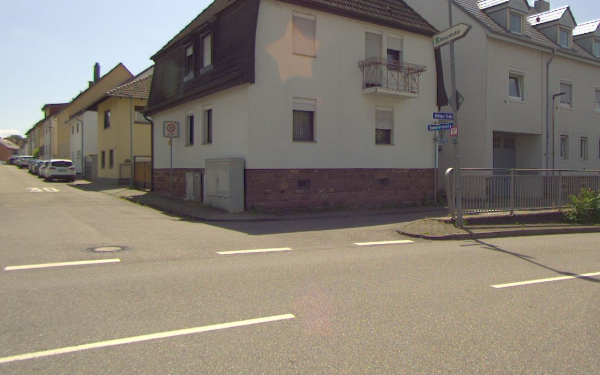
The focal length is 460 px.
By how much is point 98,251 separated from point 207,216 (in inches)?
233

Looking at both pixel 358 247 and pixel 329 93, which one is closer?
pixel 358 247

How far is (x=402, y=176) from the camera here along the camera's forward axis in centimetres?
1844

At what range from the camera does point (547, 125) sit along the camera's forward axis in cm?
2417

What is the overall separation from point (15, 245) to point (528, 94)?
23166 mm

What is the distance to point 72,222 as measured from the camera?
11.6 metres

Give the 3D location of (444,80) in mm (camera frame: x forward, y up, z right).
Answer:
(22712, 5186, 7321)

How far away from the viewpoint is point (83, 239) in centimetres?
895

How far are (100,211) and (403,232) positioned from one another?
31.4ft

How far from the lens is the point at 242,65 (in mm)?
14305

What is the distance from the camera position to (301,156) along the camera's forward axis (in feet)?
51.9

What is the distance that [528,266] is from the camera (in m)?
7.32

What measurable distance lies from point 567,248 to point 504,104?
14.5 m

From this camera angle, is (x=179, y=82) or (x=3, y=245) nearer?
(x=3, y=245)

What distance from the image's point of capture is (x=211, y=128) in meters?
16.9

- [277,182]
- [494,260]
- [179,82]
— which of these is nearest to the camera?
[494,260]

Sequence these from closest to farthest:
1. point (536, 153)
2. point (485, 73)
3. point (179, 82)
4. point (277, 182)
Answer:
point (277, 182) → point (179, 82) → point (485, 73) → point (536, 153)

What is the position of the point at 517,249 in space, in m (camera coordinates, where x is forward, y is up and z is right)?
(8.87, -1.16, 4.28)

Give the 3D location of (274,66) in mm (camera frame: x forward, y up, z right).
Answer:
(15187, 3861, -837)

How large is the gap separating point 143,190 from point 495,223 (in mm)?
15777

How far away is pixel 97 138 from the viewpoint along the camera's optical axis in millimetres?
34866

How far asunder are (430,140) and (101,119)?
2478 cm
